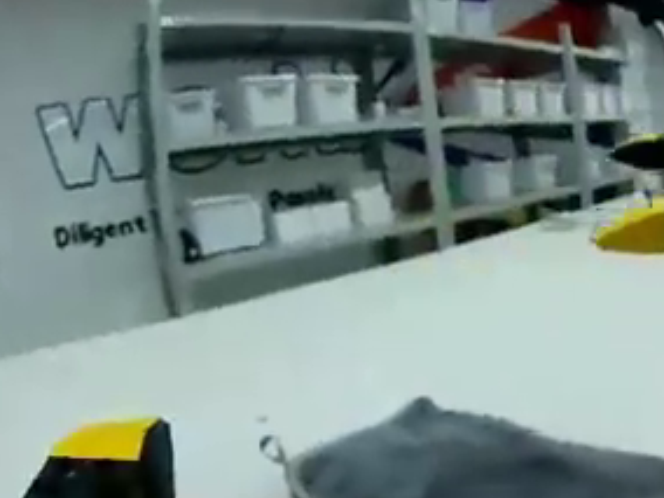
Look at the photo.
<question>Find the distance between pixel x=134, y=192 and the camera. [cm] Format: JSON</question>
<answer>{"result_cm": 255.0}</answer>
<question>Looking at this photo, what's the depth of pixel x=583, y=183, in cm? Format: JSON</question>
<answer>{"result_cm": 344.3}</answer>
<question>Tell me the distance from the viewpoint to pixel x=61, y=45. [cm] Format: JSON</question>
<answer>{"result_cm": 227.2}</answer>
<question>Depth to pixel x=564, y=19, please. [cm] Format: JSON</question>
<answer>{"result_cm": 420.6}</answer>
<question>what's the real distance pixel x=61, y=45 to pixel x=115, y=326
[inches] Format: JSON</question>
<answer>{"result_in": 59.5}</answer>
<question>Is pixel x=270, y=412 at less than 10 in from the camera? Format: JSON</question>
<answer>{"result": false}</answer>
